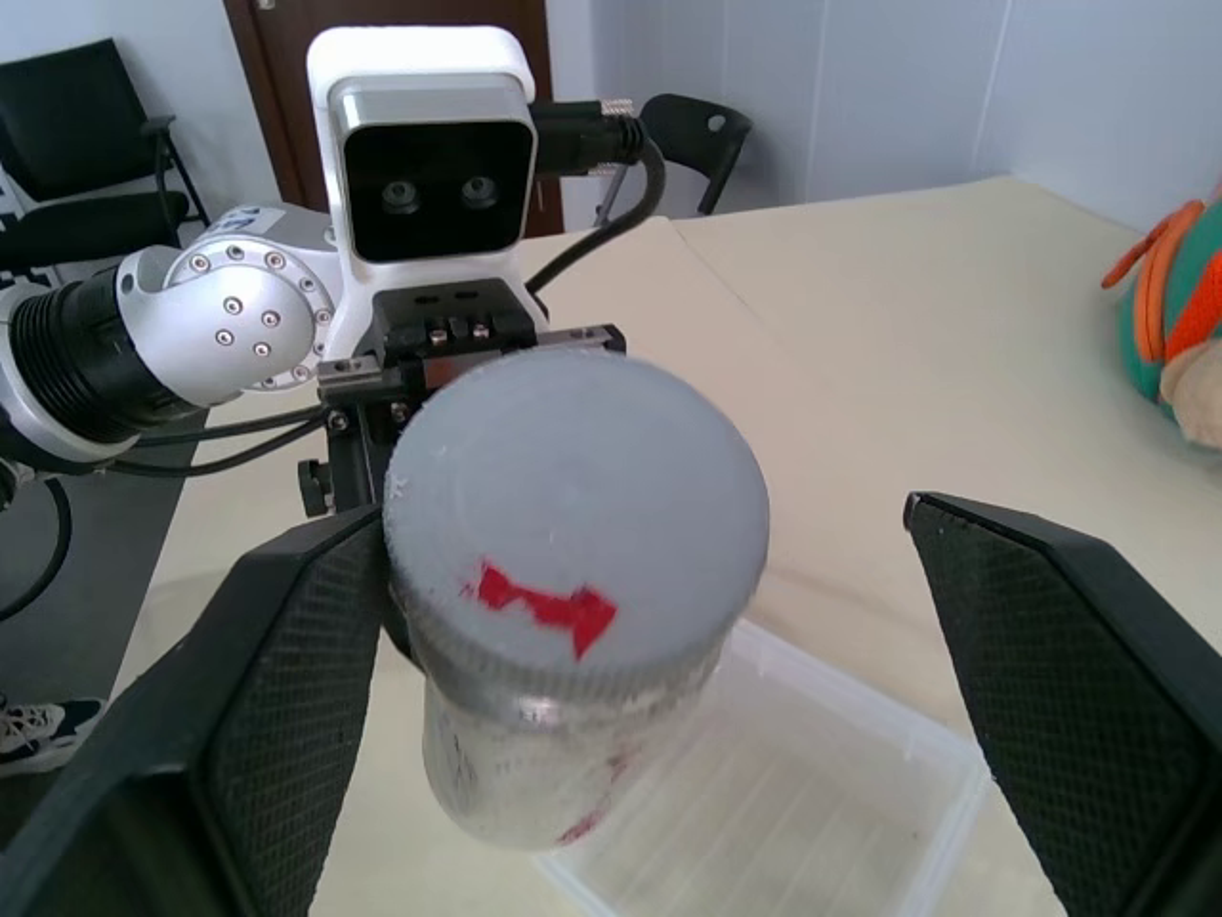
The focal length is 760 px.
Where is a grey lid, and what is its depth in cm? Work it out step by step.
Location: (575, 476)
Endpoints: (386, 523), (768, 523)
Size in the image = 768 - 386 = 382 px
Real size: about 4.6 cm
Depth = focal length * real size / size in the image = 760 * 4.6 / 382 = 9.2 cm
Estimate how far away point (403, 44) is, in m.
0.15
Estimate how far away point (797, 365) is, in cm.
51.2
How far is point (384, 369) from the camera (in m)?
0.17
